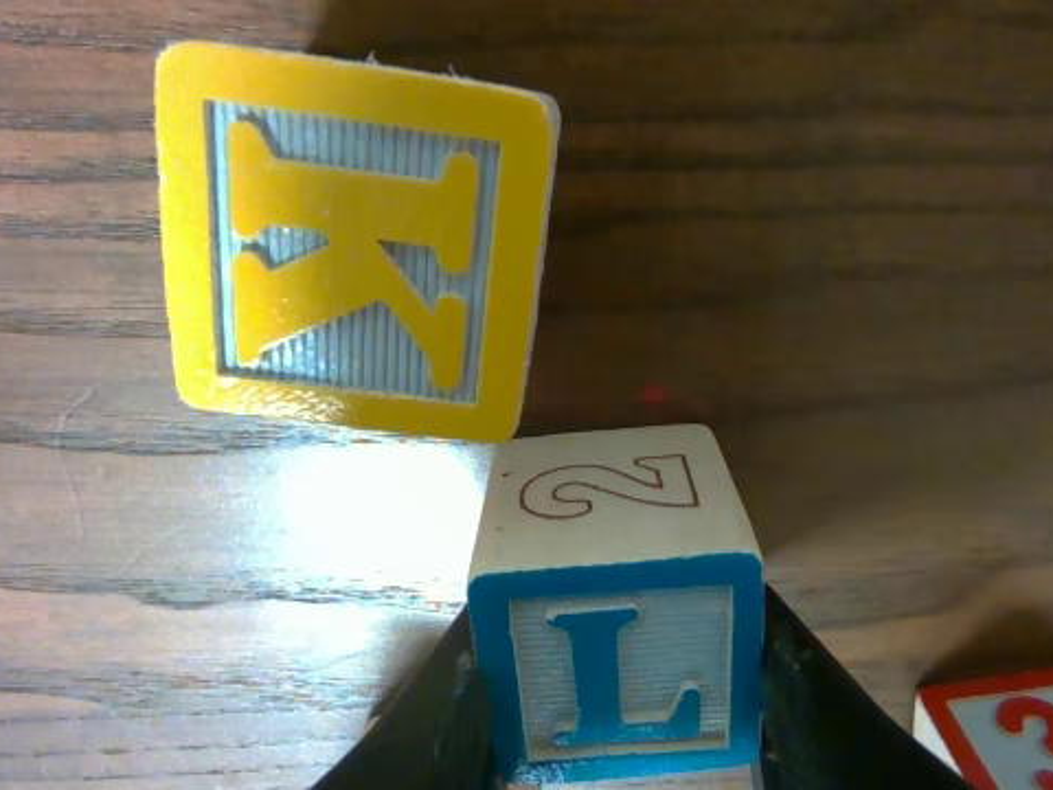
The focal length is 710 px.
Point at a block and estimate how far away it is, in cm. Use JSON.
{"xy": [617, 593], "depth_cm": 7.6}
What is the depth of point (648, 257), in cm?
8.9
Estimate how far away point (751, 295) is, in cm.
9.1
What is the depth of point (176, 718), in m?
0.114
